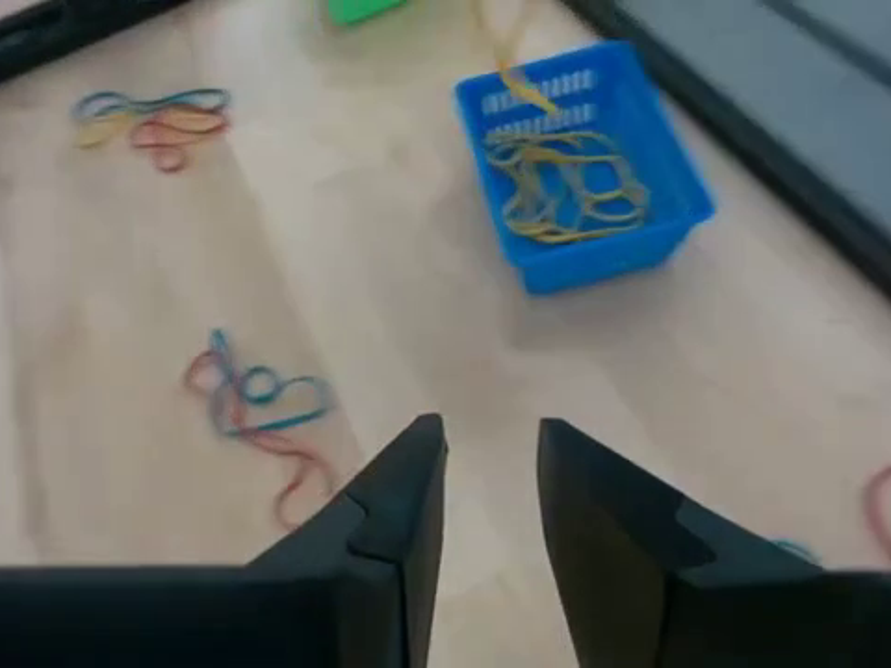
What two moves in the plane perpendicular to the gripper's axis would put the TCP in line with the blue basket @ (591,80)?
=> 9.1 centimeters right; 7.6 centimeters up
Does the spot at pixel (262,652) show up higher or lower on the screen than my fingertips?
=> lower
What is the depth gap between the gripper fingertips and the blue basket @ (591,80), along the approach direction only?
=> 34.0 centimeters
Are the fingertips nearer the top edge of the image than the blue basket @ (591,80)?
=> no
